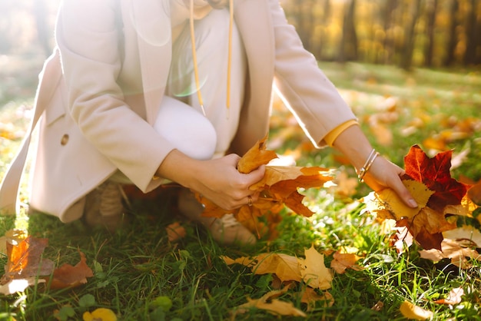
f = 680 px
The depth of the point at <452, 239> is 1.36 m.
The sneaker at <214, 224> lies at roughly 1.45 m from the camera.
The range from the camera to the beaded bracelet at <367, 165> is 1.34 m.
